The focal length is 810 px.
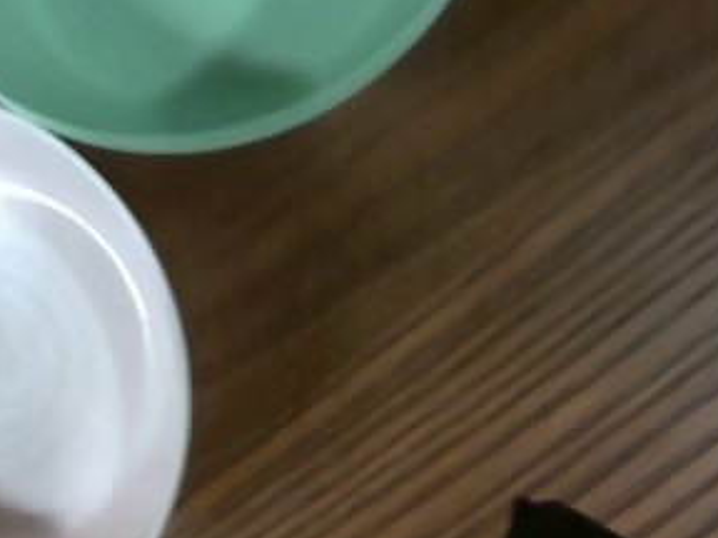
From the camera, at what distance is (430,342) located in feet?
0.632

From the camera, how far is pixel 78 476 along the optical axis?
0.621 feet

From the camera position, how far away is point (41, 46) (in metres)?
0.181

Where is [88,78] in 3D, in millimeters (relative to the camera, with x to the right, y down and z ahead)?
(-65, -46, 185)

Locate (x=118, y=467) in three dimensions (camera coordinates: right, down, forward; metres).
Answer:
(-0.057, 0.048, 0.188)

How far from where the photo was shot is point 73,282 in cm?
18.7

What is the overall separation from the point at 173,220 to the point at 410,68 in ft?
0.214

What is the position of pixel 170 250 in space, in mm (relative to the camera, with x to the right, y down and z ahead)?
(-45, -4, 189)

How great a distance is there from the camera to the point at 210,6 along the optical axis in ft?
0.613

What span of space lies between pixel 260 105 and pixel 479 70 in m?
0.050

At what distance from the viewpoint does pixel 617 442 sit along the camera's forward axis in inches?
7.68

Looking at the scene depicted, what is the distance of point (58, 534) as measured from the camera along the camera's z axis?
18.8cm

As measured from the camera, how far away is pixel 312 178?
190mm

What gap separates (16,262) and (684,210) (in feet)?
0.502

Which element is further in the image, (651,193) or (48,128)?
(651,193)

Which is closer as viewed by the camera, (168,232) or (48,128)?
(48,128)

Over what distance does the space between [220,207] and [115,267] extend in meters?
0.029

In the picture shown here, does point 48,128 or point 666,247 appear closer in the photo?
point 48,128

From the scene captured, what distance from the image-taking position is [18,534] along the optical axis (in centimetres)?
18.8

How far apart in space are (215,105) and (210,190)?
2.0 centimetres

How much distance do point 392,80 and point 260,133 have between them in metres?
0.053
